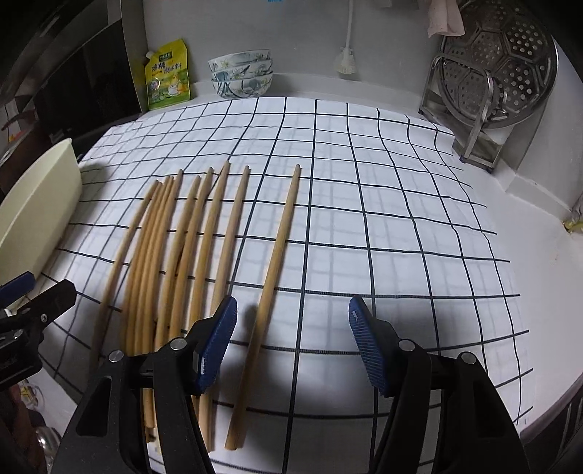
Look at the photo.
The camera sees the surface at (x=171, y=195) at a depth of 18.8 cm.
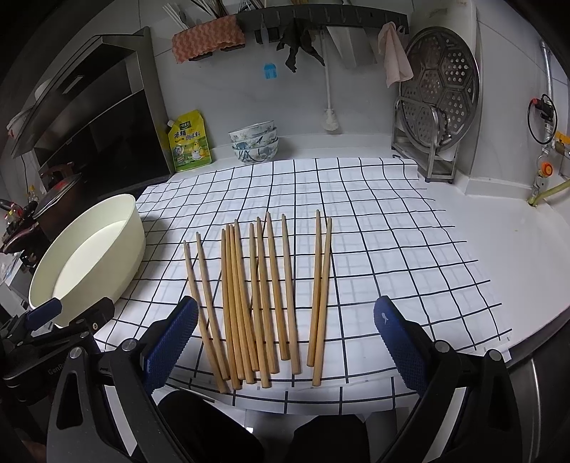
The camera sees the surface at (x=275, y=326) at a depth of 20.7 cm.
